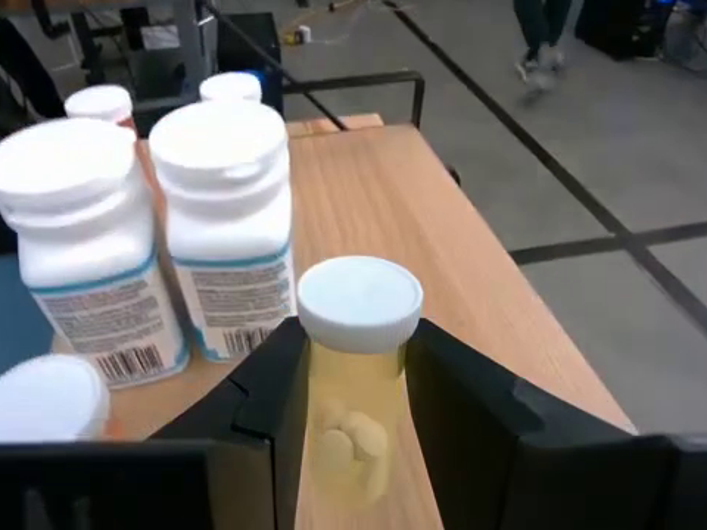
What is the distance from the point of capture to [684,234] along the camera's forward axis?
5.617 feet

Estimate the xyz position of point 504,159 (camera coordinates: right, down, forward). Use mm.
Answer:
(637, -448, 2073)

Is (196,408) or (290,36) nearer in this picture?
(196,408)

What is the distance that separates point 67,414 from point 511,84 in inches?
112.75

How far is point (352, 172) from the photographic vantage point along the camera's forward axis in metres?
0.27

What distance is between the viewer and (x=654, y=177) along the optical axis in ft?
6.46

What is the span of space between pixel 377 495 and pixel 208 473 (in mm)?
102

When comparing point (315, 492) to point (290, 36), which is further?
point (290, 36)

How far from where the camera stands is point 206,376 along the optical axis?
0.17m

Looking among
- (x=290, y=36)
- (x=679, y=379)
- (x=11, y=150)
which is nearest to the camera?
(x=11, y=150)

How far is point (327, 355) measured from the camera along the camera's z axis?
0.315ft

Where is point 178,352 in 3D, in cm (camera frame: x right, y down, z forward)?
(-6.1, 3.1, 16.4)

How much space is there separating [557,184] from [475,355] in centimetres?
203.1

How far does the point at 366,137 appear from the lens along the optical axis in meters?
0.29

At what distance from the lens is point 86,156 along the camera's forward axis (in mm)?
125

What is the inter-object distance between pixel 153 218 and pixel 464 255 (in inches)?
5.26

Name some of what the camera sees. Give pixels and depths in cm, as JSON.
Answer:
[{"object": "bottle", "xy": [354, 386], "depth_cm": 10.0}]

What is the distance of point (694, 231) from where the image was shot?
1726 mm
